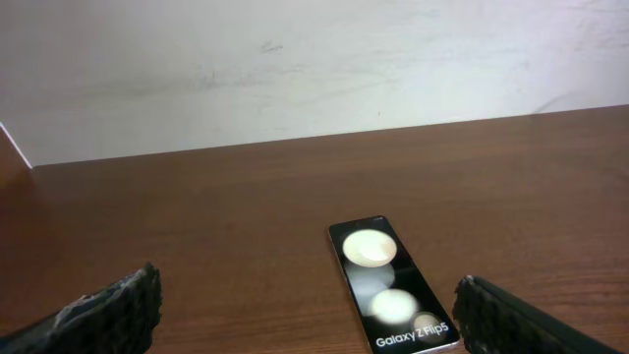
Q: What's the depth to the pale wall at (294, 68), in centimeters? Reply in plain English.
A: Roughly 55.7 cm.
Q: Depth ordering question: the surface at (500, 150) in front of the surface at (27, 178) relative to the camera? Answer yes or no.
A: yes
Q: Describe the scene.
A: A dark box with pale round shapes and printed lettering lies on a brown wooden surface. A pale wall stands behind it. Two dark gripper fingers reach in from the lower left and lower right.
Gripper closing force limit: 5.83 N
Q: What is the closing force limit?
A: 5.83 N
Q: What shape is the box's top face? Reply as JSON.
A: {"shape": "rectangle"}
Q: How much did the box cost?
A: Can't tell from the photo.
